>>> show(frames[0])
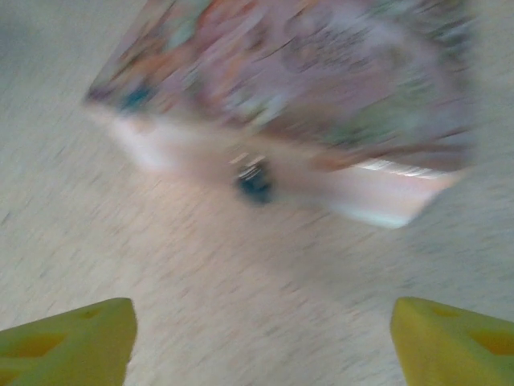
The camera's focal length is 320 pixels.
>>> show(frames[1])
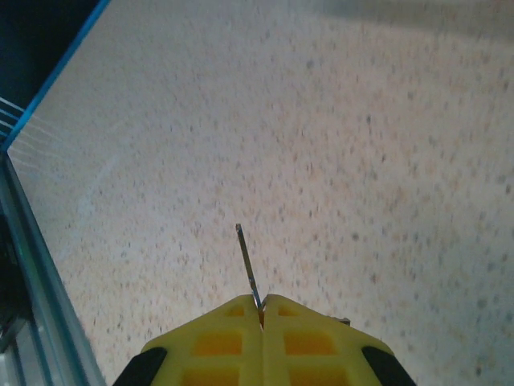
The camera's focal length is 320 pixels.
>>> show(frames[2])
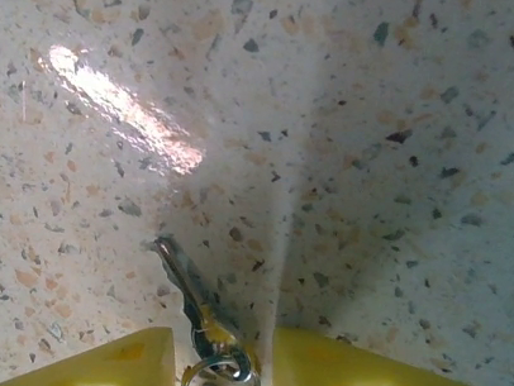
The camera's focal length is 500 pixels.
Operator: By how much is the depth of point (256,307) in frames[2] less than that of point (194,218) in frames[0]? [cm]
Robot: 16.9 centimeters
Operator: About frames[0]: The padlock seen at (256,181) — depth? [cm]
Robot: 22.3 centimeters
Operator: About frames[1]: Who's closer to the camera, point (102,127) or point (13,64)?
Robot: Point (102,127)
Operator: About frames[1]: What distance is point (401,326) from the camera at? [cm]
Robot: 14.8 centimeters
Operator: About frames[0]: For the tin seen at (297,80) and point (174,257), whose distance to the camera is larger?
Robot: Point (174,257)
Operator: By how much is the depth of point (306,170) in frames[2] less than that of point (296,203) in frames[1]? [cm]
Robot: 11.9 centimeters
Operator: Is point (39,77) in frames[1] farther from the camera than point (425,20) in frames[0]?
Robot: Yes
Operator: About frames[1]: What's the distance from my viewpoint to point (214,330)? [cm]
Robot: 7.2 centimeters
